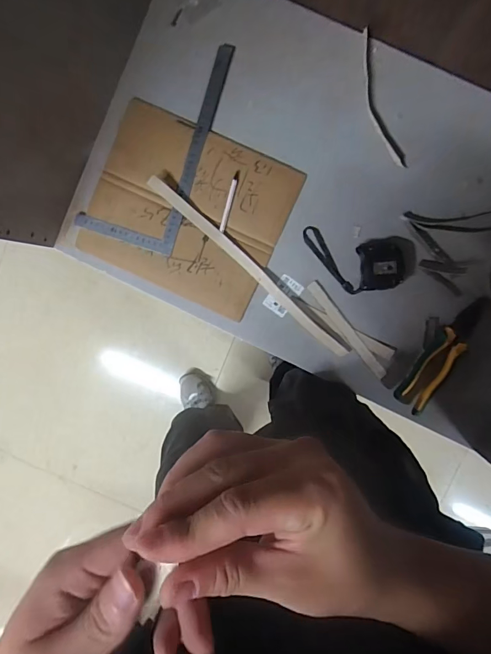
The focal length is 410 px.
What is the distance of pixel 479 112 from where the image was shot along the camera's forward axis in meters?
0.599

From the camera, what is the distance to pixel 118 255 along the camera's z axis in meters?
0.668

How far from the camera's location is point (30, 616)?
0.627 ft

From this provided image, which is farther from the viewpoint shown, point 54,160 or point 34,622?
point 54,160

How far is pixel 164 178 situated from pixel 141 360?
0.823 m

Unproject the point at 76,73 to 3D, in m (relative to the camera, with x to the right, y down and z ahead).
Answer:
(-0.234, -0.352, 0.566)

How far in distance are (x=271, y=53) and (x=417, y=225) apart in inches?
13.57

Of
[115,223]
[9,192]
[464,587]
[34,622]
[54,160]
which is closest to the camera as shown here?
[34,622]

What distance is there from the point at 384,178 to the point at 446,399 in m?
0.374

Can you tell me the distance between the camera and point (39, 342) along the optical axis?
4.561 feet

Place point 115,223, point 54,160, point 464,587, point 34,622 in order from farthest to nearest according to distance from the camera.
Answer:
point 115,223
point 54,160
point 464,587
point 34,622

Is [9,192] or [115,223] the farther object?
[115,223]

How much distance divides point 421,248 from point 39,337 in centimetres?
124.5

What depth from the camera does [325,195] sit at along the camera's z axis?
64.6cm

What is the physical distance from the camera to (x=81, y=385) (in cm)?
139.3

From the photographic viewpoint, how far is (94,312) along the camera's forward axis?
1.365 m

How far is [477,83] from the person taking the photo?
1.915ft

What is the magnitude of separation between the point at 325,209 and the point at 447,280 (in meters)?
0.217

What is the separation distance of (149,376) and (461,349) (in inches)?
38.99

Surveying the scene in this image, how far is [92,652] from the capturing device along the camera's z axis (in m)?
0.177

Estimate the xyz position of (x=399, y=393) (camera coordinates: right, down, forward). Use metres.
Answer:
(0.243, 0.106, 0.645)

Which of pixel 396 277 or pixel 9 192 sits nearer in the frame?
pixel 9 192

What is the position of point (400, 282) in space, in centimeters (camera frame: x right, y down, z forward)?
(23.3, -6.8, 61.4)
